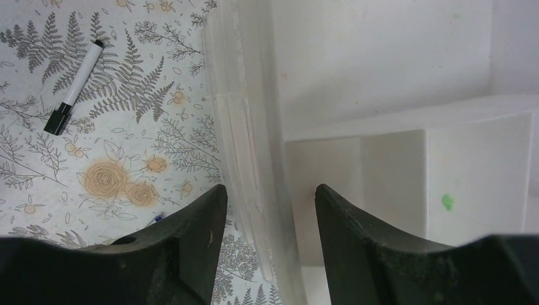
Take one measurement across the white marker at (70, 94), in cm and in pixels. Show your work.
Physical size ≈ 10.4 cm
Endpoints: (51, 133), (98, 40)
Apparent size = √((98 - 51)² + (133 - 40)²) = 104 px
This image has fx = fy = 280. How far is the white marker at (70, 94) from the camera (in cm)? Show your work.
Depth = focal length · physical size / apparent size = 280 · 10.4 / 104 = 28.0 cm
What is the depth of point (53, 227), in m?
0.30
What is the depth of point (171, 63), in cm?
30.4
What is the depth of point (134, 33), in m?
0.29
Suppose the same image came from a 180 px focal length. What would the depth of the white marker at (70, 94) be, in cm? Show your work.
Depth = focal length · physical size / apparent size = 180 · 10.4 / 104 = 18.0 cm
